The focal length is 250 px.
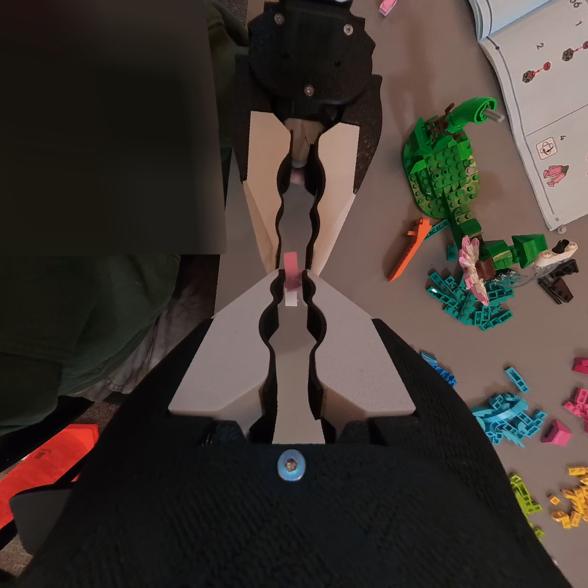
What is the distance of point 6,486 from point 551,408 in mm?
1605

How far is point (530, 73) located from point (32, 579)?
0.405m

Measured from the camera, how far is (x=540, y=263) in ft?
0.557

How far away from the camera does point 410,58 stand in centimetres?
23.7

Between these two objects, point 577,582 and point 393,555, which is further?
point 577,582

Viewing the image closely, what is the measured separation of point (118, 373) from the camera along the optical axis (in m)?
0.349

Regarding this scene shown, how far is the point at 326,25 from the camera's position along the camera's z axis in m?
0.142

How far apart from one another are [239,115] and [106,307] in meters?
0.225

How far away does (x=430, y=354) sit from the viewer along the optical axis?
277 millimetres

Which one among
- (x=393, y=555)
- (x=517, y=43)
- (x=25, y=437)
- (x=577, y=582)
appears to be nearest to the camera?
(x=393, y=555)

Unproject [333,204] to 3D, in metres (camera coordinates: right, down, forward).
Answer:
(0.024, -0.054, 0.150)

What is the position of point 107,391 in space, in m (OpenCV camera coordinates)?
(-0.288, 0.151, 0.381)

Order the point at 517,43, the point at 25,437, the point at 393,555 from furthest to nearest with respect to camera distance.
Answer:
1. the point at 25,437
2. the point at 517,43
3. the point at 393,555

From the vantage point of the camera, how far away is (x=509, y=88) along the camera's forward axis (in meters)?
0.229

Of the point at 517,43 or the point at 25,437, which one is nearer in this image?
the point at 517,43

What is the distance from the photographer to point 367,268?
26.8 centimetres

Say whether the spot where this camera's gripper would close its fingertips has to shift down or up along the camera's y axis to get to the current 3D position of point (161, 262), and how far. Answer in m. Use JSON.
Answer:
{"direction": "up", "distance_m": 0.024}

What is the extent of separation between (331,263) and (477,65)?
0.229 m

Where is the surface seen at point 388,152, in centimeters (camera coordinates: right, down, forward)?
(9.6, -14.4, 25.0)

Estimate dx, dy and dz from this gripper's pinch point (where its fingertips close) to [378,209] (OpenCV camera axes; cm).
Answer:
(8.9, -7.5, 10.6)

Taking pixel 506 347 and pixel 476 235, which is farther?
pixel 506 347

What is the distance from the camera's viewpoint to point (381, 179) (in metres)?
0.255

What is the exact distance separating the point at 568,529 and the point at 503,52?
524 mm

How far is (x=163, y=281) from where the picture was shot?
0.299 m

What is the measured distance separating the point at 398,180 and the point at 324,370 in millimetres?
247

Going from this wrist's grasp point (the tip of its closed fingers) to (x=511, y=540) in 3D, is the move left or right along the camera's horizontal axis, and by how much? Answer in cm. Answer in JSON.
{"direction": "right", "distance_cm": 3.8}

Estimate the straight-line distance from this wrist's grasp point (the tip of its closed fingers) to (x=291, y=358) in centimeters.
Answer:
16.1
